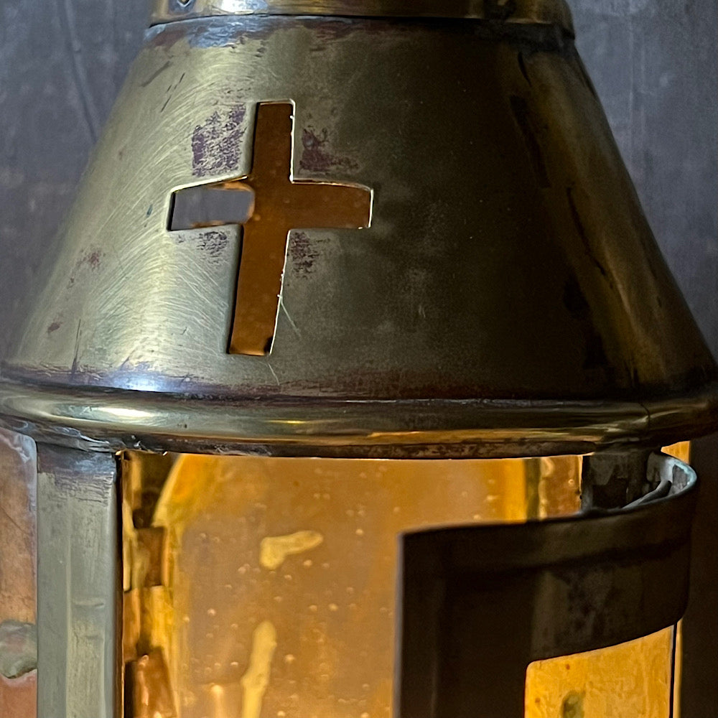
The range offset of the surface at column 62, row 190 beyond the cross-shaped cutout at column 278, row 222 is 8.8 centimeters.
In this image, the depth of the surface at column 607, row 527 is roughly 32.4 centimeters.
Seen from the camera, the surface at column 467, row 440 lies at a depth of 30.9 centimeters.
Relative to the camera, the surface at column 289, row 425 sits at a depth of 30.6 centimeters.
